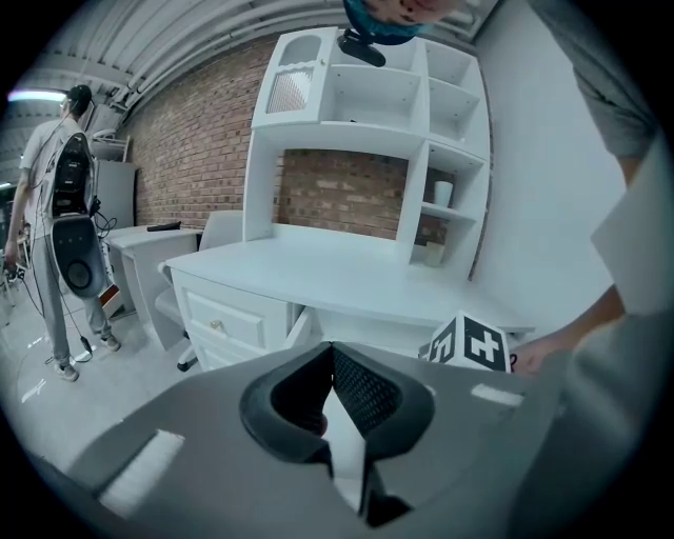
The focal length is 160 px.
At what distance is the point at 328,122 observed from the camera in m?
0.482

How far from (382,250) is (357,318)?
559 millimetres

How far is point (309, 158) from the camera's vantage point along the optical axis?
32.06 inches

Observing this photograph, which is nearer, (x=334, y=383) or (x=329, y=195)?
(x=334, y=383)

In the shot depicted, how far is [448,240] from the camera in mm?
726

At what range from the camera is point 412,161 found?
0.615 meters

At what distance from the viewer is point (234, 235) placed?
37.76 inches

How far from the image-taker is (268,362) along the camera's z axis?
0.246 feet

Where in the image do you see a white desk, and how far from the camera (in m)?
(358,267), 0.509 m

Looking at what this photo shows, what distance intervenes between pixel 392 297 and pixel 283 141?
869 mm

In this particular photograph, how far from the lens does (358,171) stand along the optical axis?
80.3 cm

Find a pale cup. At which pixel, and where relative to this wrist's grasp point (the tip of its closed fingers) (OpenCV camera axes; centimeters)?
(441,194), offset (45.5, -37.9, 46.3)

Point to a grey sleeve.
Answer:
[616,111]

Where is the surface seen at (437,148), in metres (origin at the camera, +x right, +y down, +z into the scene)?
(0.403, -0.473, 0.469)

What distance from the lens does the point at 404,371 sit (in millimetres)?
65

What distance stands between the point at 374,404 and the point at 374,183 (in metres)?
0.949

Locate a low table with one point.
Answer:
(149,247)

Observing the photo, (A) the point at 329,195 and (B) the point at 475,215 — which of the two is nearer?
(B) the point at 475,215

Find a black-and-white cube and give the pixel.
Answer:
(471,344)

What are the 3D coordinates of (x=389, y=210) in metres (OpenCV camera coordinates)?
(0.309, -0.337, 0.843)

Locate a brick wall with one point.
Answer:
[201,157]

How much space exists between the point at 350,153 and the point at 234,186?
0.799 meters

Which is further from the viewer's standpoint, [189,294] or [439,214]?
[439,214]
